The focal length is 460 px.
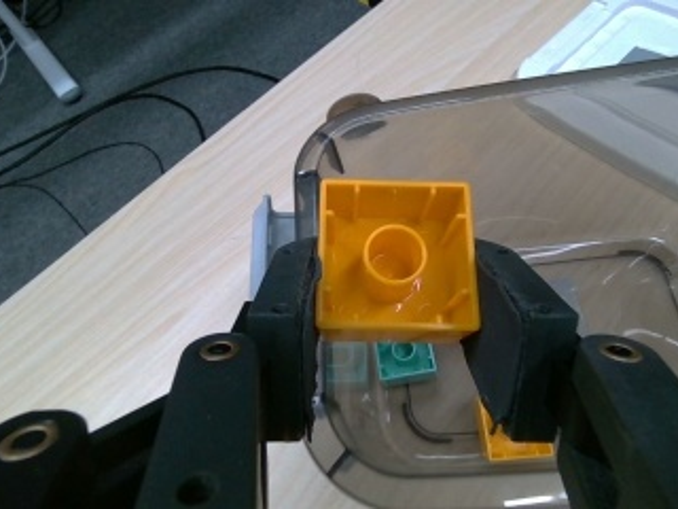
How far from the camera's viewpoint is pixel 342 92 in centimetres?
39.8

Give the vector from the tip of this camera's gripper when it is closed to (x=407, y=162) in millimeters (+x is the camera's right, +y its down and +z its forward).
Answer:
(22, -53, 115)

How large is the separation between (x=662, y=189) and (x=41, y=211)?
4.557ft

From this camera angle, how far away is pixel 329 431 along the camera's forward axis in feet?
0.479

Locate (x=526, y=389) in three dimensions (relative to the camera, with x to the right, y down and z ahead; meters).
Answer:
(0.030, 0.022, 0.074)

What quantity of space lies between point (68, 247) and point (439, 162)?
1.197m

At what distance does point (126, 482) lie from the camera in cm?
6.2

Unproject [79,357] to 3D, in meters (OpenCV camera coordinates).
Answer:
(-0.178, 0.071, 0.319)

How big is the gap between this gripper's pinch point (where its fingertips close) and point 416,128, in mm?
120

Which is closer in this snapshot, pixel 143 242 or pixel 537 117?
pixel 537 117

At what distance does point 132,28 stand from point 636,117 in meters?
1.748

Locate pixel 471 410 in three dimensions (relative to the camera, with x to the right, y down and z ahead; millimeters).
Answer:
(76, 89, 261)

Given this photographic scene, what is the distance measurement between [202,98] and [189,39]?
0.288 meters

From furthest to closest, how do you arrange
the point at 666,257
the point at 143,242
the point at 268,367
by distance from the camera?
the point at 143,242
the point at 666,257
the point at 268,367

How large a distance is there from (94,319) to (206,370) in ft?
1.019

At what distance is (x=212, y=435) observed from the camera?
2.10 inches

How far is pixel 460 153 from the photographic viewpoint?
0.228 meters

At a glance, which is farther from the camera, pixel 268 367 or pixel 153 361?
pixel 153 361

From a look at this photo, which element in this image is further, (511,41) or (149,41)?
(149,41)

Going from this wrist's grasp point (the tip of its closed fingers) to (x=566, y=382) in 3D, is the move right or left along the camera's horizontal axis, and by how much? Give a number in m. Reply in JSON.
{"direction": "right", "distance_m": 0.023}

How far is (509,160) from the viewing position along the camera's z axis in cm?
23.5

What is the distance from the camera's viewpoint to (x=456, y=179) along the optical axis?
0.244 m

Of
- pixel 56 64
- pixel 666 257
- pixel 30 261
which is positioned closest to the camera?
pixel 666 257

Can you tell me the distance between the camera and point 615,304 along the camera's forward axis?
0.275 meters

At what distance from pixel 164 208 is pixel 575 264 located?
304 mm

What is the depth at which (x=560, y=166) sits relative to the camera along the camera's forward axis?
24.5 centimetres

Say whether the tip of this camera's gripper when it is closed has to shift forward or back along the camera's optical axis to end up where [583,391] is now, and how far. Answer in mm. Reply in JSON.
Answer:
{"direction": "back", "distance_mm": 49}
